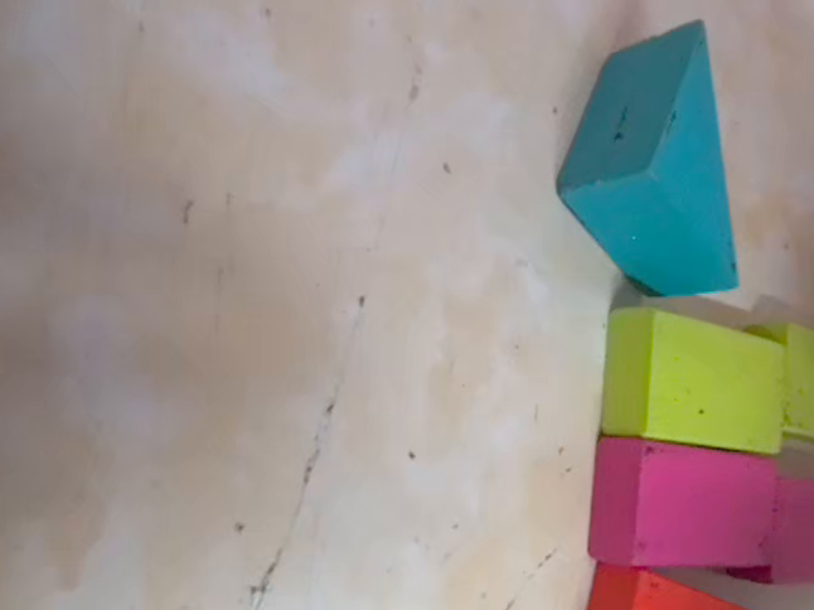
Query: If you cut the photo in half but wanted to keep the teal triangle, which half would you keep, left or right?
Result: right
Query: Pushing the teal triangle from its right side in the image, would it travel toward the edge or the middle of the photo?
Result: the middle
